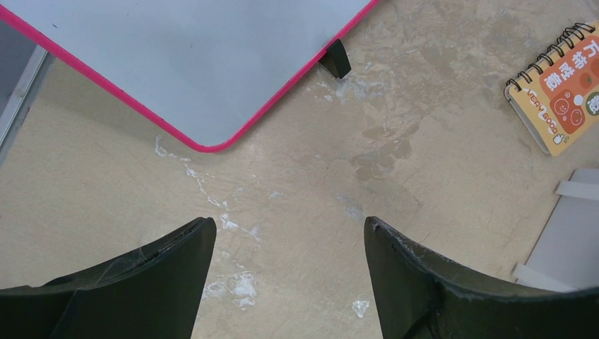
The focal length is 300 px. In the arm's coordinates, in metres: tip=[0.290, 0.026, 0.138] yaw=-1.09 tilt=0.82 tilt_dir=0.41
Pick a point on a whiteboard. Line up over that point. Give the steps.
Whiteboard: pixel (200, 60)
Where the gripper would land: (284, 198)
Error right in the picture ≈ -0.055 m
Error up in the picture ≈ 0.095 m
Picture right, in the arm's axes = (cos(yaw), sin(yaw)) = (cos(-1.09), sin(-1.09)) = (0.462, -0.887)
Picture up, in the arm's axes = (-sin(yaw), cos(yaw)) = (0.887, 0.462)
Move = error right × picture right + error up × picture up = -0.055 × (0.462, -0.887) + 0.095 × (0.887, 0.462) = (0.059, 0.093) m
Goal = tip + move = (0.290, 0.026) + (0.059, 0.093) = (0.349, 0.119) m
Length of the move = √(0.059² + 0.093²) = 0.110 m
Lined up already (within 0.02 m)? 0.110 ≥ 0.02, so no
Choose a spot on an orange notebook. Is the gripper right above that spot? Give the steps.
Orange notebook: pixel (552, 93)
Where the gripper would land: (284, 198)
Error right in the picture ≈ 0.243 m
Error up in the picture ≈ 0.096 m
Picture right, in the arm's axes = (cos(yaw), sin(yaw)) = (cos(-1.09), sin(-1.09)) = (0.462, -0.887)
Picture up, in the arm's axes = (-sin(yaw), cos(yaw)) = (0.887, 0.462)
Move = error right × picture right + error up × picture up = 0.243 × (0.462, -0.887) + 0.096 × (0.887, 0.462) = (0.197, -0.171) m
Goal = tip + move = (0.290, 0.026) + (0.197, -0.171) = (0.487, -0.145) m
Length of the move = √(0.197² + (-0.171)²) = 0.261 m
Lined up (within 0.02 m)? 0.261 ≥ 0.02, so no
